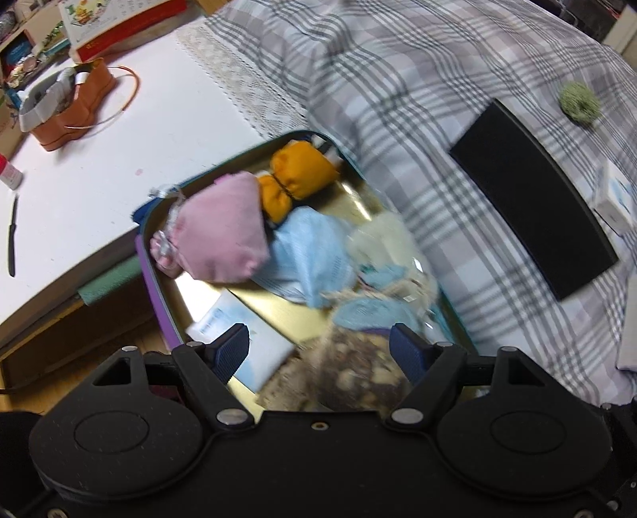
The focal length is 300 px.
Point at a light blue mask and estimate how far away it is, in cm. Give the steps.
Location: (308, 263)
Endpoints: (293, 301), (333, 217)
Span in the image = sqrt((333 - 293)^2 + (301 - 217)^2) = 93 px
Real span ≈ 7.5 cm
Depth = focal length * real span / span in the image = 300 * 7.5 / 93 = 24.2 cm
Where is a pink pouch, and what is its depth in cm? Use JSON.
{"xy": [217, 242], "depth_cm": 20.5}
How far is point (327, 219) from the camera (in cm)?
22.2
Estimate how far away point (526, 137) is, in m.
0.165
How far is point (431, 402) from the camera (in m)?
0.065
